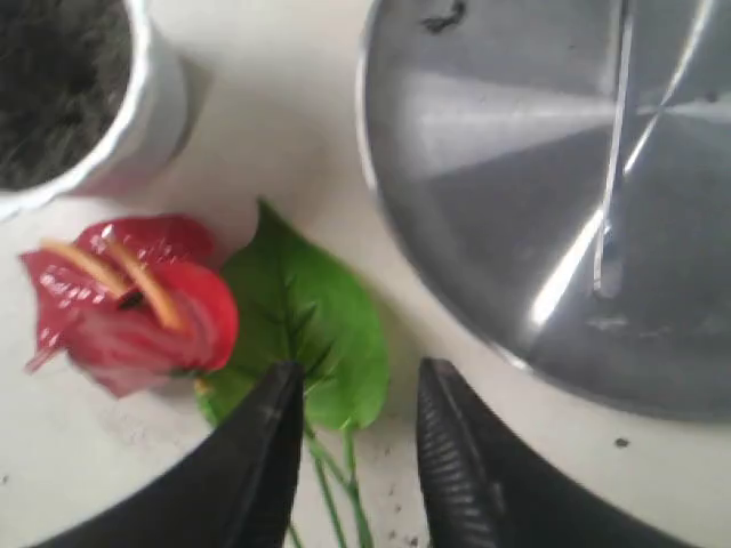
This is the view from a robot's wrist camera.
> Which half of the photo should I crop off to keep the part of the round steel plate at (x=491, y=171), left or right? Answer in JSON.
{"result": "left"}
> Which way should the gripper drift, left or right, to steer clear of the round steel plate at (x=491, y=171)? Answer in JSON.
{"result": "left"}
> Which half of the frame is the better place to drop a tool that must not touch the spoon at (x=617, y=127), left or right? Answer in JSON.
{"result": "left"}
